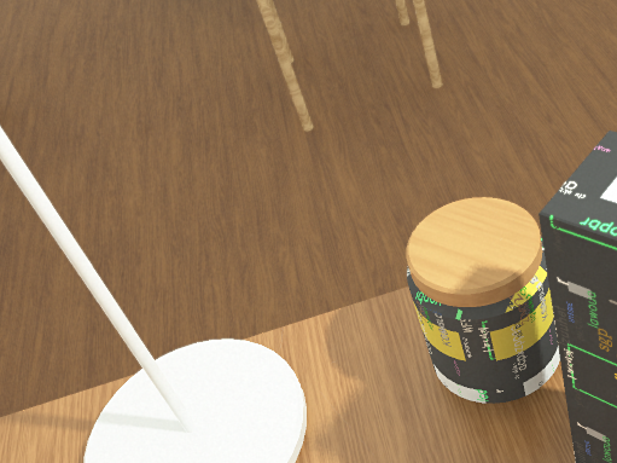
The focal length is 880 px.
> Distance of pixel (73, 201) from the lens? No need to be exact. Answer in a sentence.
Pixel (73, 201) sits about 2.5 m away.
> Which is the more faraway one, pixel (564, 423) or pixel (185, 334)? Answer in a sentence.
Pixel (185, 334) is deeper.
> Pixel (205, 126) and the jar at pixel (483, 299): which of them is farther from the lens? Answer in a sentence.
That's pixel (205, 126).
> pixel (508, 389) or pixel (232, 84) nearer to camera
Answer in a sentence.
I'd say pixel (508, 389).
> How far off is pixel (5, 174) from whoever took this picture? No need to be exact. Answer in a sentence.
That's 2.7 m.
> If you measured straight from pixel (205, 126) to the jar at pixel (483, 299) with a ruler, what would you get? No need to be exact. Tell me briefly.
Around 2.2 m, point to point.
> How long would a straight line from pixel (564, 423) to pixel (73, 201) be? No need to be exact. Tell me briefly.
Around 2.2 m, point to point.
